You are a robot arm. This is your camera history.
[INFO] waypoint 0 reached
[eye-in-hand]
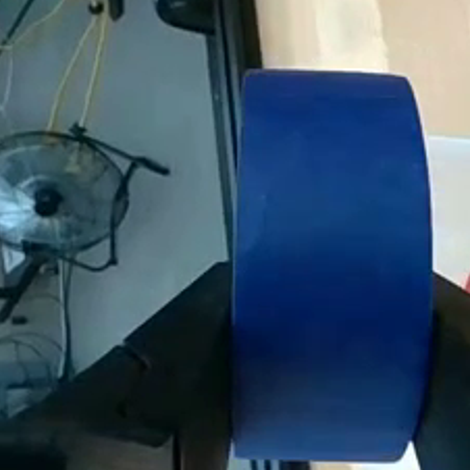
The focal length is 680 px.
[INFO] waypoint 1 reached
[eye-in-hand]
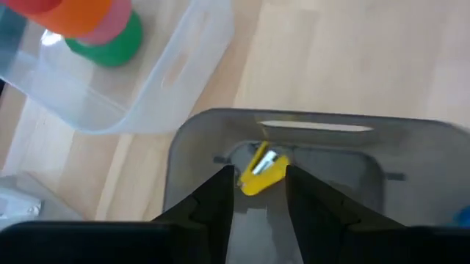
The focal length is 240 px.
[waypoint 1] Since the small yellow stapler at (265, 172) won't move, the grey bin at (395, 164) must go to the left in the image to meet it.
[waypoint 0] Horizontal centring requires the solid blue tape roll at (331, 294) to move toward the left.
